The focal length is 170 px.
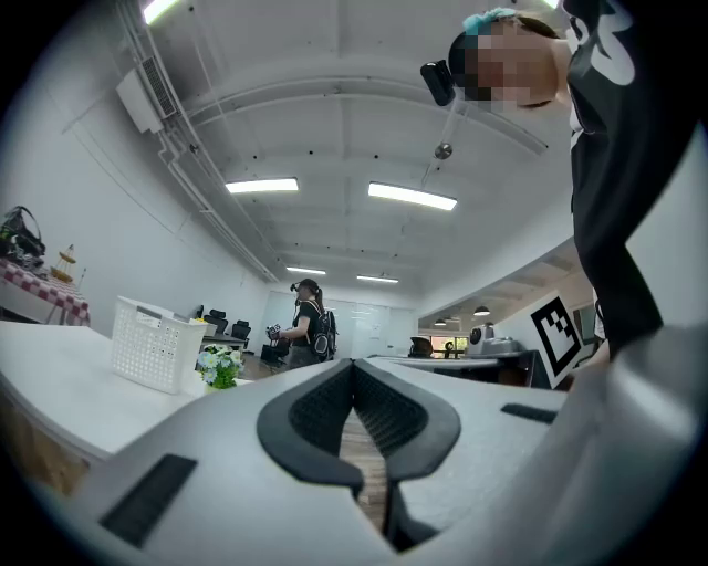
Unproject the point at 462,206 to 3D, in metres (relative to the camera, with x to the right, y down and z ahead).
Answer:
(2.198, -1.476, 2.825)

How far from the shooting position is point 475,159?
190.5 centimetres

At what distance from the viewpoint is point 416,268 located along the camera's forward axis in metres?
5.142

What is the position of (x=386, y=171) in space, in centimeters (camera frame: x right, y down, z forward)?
(56.5, -181.4, 248.5)

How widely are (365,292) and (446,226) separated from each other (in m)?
3.253

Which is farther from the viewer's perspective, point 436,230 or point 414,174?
point 436,230

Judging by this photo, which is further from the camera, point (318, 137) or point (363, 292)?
point (363, 292)

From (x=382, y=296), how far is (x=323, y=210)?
3.387 m

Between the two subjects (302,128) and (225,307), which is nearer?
(302,128)

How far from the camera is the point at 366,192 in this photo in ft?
9.766

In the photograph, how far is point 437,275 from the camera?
4615mm

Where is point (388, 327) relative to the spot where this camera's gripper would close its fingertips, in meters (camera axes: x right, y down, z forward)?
(1.164, 1.518, 5.155)

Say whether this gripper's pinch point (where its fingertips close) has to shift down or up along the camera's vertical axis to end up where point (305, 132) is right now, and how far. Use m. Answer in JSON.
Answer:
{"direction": "up", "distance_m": 2.230}

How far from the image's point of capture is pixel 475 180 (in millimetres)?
2243

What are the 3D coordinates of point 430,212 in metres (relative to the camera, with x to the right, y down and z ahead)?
(1.631, -1.407, 3.172)

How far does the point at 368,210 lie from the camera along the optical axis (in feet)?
11.181

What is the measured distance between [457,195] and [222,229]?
187.98 inches

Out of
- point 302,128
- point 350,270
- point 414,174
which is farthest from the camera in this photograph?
point 350,270

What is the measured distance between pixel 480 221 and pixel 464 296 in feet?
5.453

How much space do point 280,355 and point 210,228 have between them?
3890 millimetres

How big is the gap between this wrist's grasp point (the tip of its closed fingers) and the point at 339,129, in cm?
272.8

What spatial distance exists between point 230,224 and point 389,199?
12.204 feet

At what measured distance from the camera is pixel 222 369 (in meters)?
0.340

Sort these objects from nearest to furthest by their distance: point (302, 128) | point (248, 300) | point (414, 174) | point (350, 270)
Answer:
point (302, 128) < point (414, 174) < point (248, 300) < point (350, 270)

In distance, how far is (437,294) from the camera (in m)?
4.451

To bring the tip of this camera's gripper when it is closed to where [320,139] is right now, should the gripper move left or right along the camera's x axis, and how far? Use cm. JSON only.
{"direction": "left", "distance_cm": 49.8}

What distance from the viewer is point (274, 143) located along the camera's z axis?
207.9cm
